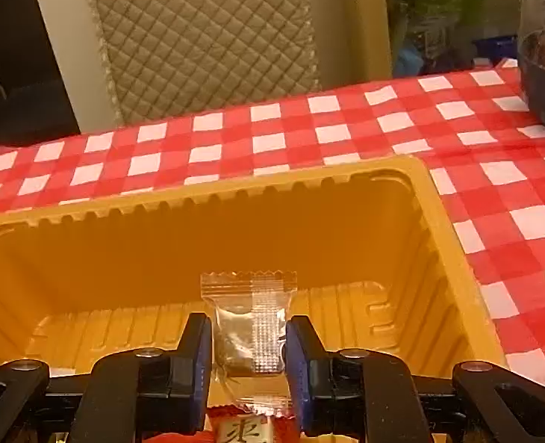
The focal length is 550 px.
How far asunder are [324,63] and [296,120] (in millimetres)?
873

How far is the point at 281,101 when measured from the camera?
54.2 centimetres

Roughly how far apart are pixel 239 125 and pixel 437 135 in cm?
18.4

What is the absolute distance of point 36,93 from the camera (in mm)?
2977

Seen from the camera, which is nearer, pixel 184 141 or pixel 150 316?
pixel 150 316

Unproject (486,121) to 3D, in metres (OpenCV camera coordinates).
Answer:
(0.186, -0.085, 0.454)

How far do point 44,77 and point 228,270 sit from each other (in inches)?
123.73

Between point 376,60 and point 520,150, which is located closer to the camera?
point 520,150

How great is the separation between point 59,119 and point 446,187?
254.9 cm

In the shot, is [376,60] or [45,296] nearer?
[45,296]

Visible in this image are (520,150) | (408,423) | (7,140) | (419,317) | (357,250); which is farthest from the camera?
(7,140)

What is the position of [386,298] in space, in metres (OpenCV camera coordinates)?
(0.065, 0.044, 0.310)

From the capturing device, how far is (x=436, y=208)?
263 millimetres

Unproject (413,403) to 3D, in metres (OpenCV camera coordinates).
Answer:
(0.022, 0.028, 0.081)

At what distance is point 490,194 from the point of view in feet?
1.212

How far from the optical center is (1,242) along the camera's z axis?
0.323 meters

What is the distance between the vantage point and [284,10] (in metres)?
1.049

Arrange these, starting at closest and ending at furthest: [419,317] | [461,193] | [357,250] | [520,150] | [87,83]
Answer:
[419,317] < [357,250] < [461,193] < [520,150] < [87,83]

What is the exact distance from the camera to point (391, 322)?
0.297 meters

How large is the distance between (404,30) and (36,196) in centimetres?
93.7

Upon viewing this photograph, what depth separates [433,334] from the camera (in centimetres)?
23.8

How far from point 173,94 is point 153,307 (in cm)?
85.5

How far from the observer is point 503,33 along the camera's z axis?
1256mm
